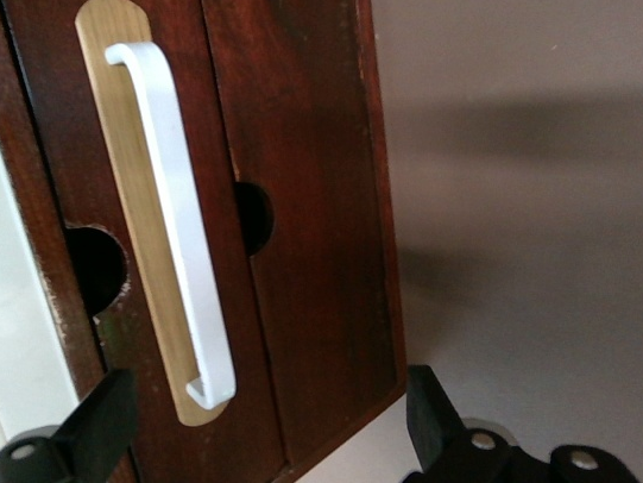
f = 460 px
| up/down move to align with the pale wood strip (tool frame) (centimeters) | up by 3.2 |
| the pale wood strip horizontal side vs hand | left |
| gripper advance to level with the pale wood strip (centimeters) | 4.8 |
